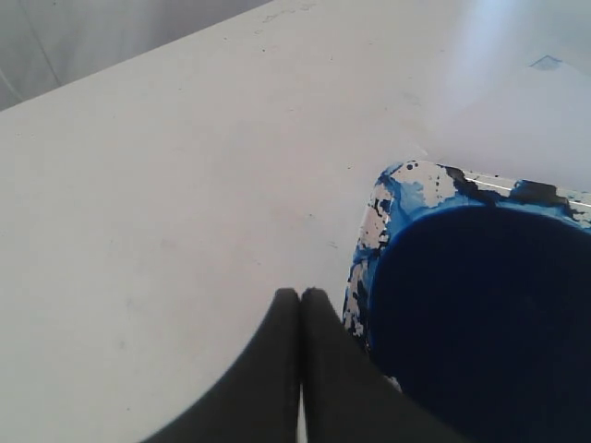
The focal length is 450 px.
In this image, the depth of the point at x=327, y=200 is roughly 0.347 meters.
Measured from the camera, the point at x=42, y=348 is 0.280 meters away.
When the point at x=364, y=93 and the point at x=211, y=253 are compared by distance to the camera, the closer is the point at x=211, y=253.
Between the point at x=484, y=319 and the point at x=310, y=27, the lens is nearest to the point at x=484, y=319.
